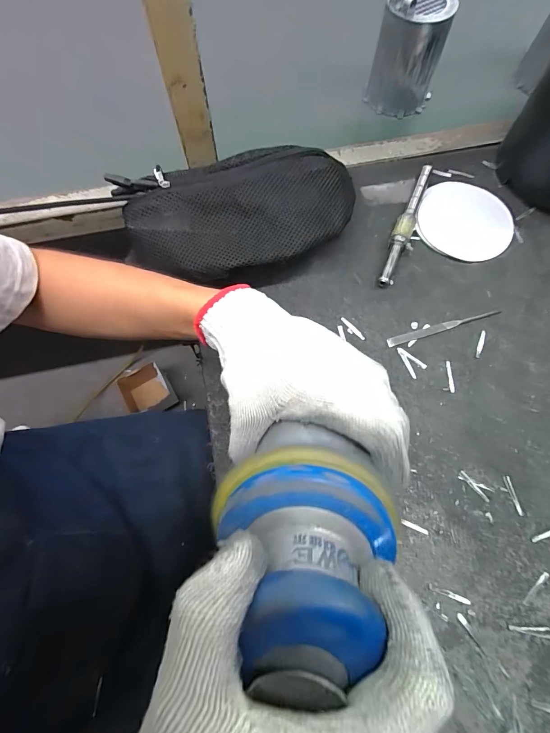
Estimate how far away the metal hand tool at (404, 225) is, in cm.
42.9
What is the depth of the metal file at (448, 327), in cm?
39.3
